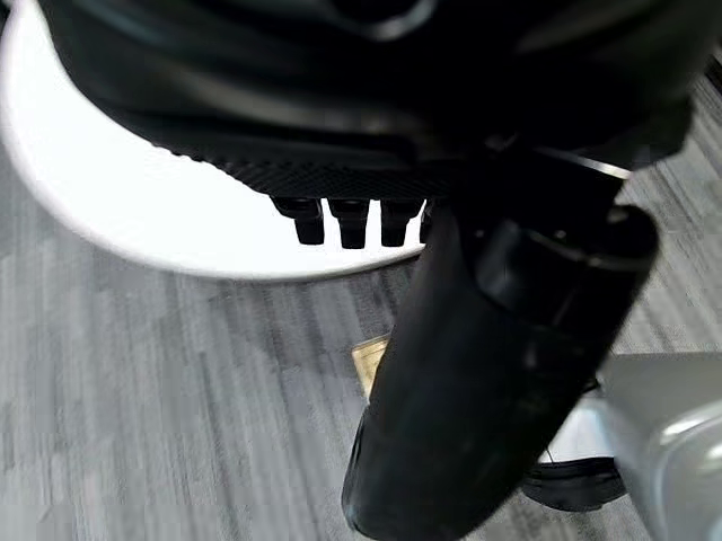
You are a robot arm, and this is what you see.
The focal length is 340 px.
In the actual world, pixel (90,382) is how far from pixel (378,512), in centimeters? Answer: 86.7 centimeters.
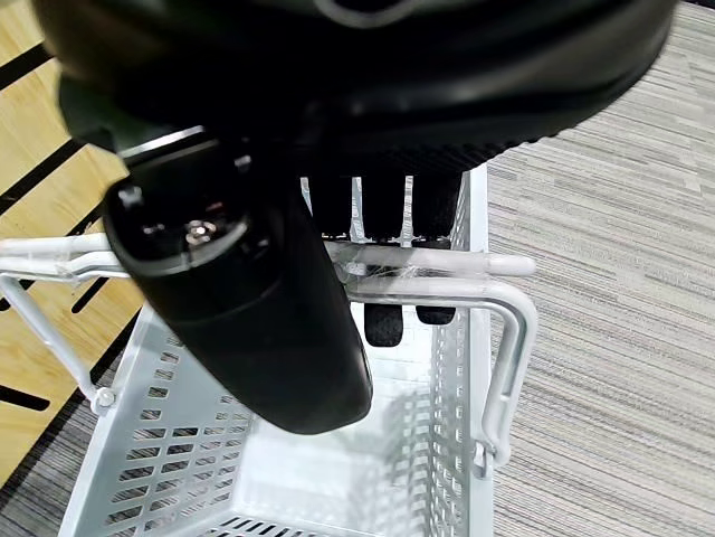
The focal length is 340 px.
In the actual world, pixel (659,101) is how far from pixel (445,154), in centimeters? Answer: 160.3 centimeters.
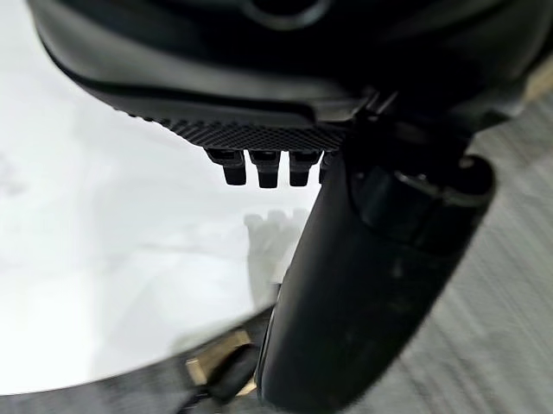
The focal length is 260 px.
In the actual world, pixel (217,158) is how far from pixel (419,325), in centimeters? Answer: 11.1 centimeters.
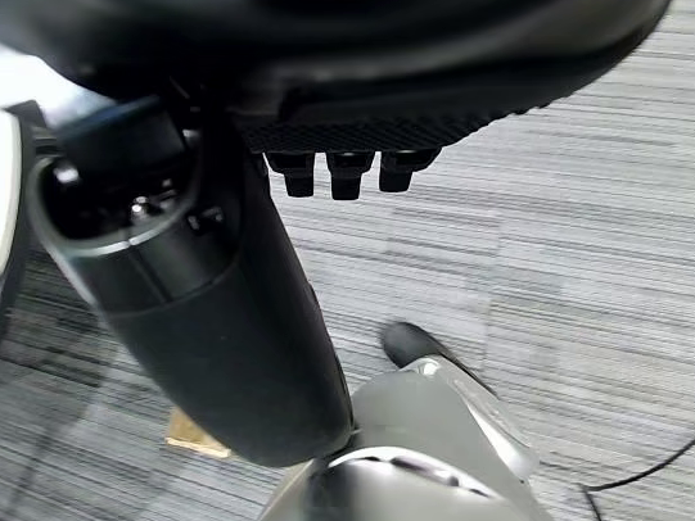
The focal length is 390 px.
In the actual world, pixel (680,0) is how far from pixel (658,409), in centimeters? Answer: 72.3 centimeters.
